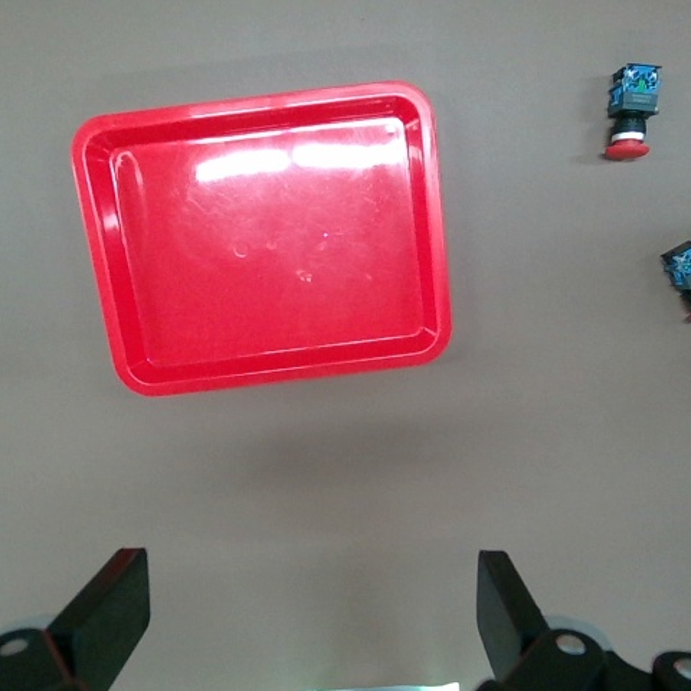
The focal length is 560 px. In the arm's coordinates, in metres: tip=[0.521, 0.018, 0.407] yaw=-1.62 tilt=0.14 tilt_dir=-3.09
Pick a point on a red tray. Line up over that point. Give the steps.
Red tray: at (267, 233)
Spot straight below the gripper: (333, 320)
Offset right in the picture ≈ -0.063 m
Offset up in the picture ≈ 0.088 m
Picture right, in the arm's axes = (cos(yaw), sin(yaw)) = (cos(-1.62), sin(-1.62)) = (-0.049, -0.999)
Picture up, in the arm's axes = (-sin(yaw), cos(yaw)) = (0.999, -0.049)
Move = offset right × picture right + offset up × picture up = -0.063 × (-0.049, -0.999) + 0.088 × (0.999, -0.049) = (0.091, 0.059) m
Target = tip + move = (0.521, 0.018) + (0.091, 0.059) = (0.612, 0.077) m
Length of the move = √(0.091² + 0.059²) = 0.108 m
Lined up before moving (within 0.02 m)? 0.108 ≥ 0.02, so no
